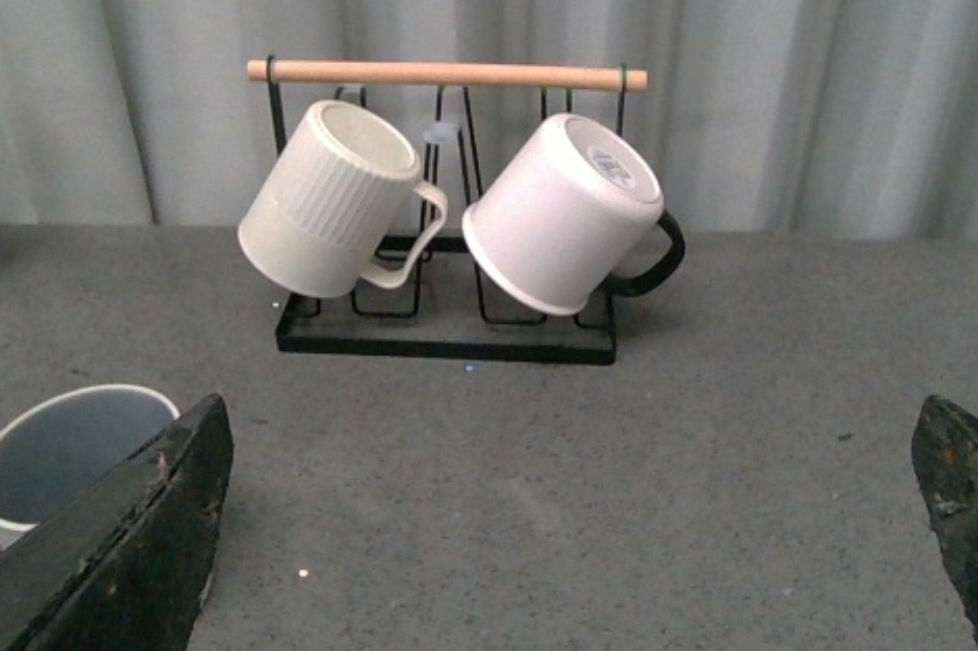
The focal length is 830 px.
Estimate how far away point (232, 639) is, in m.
0.375
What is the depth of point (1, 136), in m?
0.652
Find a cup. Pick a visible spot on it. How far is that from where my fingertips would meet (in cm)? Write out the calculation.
Where the fingertips would meet: at (553, 416), depth: about 10.0 cm
Cup: at (346, 173), depth: about 46.0 cm
Forward = object depth - fingertip depth = 46.0 - 10.0 = 36.0 cm
Right of the fingertips: about -8.6 cm
Down from the fingertips: about -5.4 cm
Straight-line distance = sqrt(forward^2 + right^2 + down^2) = sqrt(36.0^2 + (-8.6)^2 + (-5.4)^2) = 37.4 cm
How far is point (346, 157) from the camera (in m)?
0.458
